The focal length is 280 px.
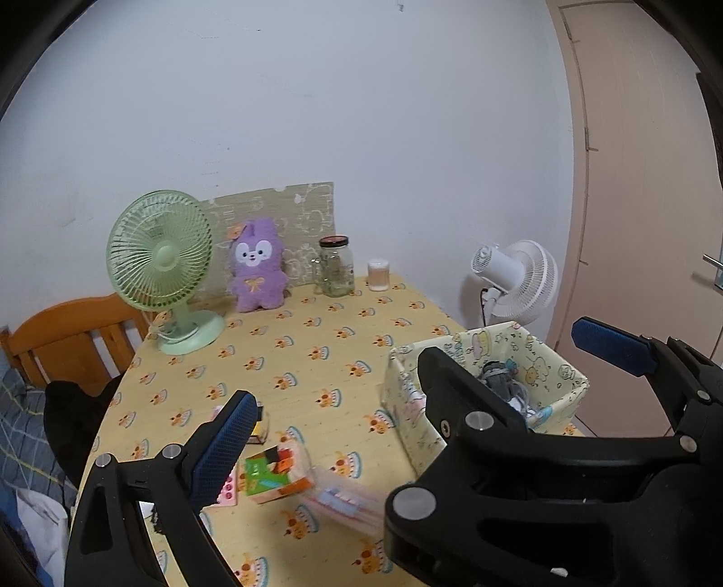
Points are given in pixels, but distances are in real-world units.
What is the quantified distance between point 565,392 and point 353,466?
267 millimetres

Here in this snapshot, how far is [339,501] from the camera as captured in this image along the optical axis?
227mm

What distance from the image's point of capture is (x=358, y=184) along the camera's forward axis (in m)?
0.694

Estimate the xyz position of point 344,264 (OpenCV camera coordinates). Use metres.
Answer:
(-0.049, -0.123, 0.666)

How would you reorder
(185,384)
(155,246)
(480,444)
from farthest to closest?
(185,384) → (155,246) → (480,444)

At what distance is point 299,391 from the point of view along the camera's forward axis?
0.397 meters

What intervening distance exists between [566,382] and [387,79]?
32.27 inches

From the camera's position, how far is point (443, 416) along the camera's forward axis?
7.8cm

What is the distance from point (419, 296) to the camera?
2.219 feet

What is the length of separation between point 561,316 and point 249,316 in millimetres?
1333

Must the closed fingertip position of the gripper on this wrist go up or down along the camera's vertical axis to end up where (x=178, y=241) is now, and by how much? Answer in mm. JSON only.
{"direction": "up", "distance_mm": 162}

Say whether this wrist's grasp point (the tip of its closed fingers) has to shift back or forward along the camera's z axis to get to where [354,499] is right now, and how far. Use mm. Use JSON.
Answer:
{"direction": "forward", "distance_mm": 98}

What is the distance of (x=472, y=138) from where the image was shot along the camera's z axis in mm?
716

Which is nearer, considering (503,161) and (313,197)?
(313,197)

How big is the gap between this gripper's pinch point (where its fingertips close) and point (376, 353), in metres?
0.347

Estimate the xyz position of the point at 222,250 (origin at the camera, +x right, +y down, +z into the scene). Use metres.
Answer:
(-0.376, -0.172, 0.656)

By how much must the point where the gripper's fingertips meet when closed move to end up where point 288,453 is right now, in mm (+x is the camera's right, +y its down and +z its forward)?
(-79, 108, 126)

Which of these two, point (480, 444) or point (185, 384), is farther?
point (185, 384)

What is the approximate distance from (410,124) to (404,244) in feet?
1.213

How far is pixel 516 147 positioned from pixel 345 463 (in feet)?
3.516

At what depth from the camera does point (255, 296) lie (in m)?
0.624

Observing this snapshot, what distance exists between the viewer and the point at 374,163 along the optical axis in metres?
0.680

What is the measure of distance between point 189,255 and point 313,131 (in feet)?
1.458

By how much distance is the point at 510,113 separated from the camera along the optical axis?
0.693 meters

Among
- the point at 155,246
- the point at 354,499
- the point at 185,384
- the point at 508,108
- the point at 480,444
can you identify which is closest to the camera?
the point at 480,444

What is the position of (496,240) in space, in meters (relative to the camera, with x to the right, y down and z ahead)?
(0.480, -0.273, 0.911)

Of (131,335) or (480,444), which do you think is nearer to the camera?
(480,444)
